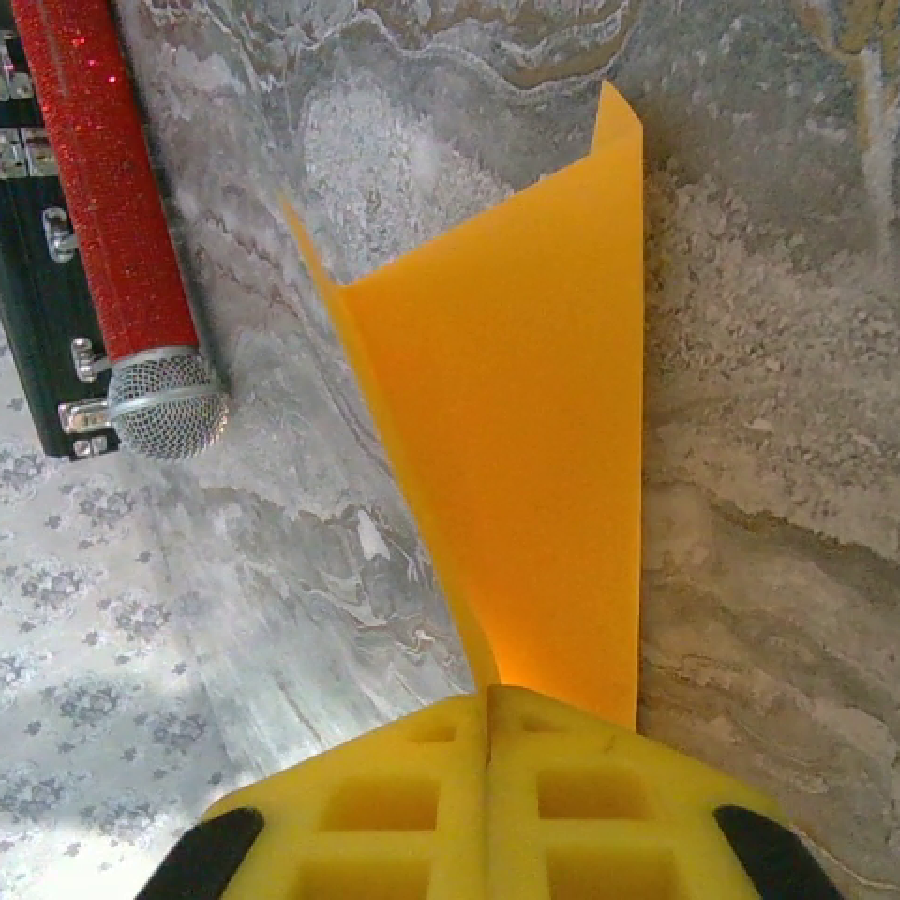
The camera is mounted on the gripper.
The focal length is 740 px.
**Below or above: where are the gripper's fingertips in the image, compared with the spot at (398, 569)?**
below

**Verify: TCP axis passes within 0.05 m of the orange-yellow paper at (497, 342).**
yes

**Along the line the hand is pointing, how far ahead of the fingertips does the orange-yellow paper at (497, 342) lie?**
0.060 m

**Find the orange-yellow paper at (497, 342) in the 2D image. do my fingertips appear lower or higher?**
lower

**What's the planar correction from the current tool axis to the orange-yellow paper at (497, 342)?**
right by 0.002 m and up by 0.033 m

